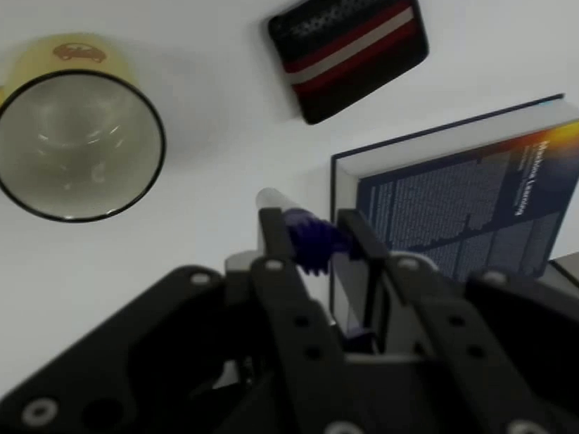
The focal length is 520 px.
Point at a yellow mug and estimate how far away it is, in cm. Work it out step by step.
Position in the image: (72, 139)
Endpoints: (12, 71), (109, 216)
Size in the image = √((109 − 12)² + (216 − 71)²) = 174 px
True size ≈ 10.3 cm
Distance from the camera = focal length × true size / size in the image = 520 × 10.3 / 174 = 30.8 cm
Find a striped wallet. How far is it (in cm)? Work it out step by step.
Position in the image: (347, 37)
Endpoints: (286, 75), (416, 0)
Size in the image = √((416 − 286)² + (75 − 0)²) = 150 px
True size ≈ 10.6 cm
Distance from the camera = focal length × true size / size in the image = 520 × 10.6 / 150 = 36.7 cm
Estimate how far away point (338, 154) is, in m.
0.45
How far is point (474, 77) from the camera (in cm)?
44.5
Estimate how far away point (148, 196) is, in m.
0.42
